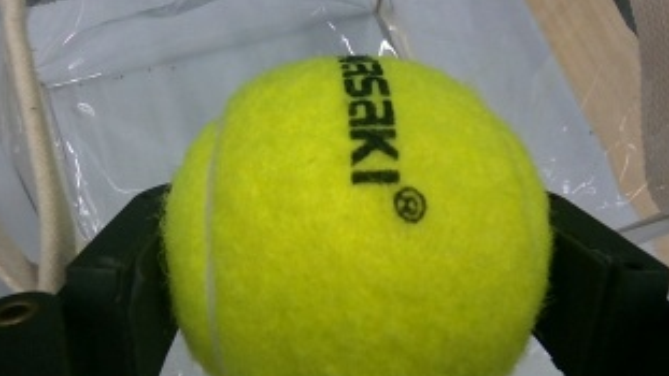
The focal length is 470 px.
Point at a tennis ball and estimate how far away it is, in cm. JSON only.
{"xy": [358, 220], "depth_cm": 6.1}
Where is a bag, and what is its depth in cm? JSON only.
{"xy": [123, 20], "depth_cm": 31.1}
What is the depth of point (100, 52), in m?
0.304
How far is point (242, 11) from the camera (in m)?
0.326
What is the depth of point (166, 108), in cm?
30.6
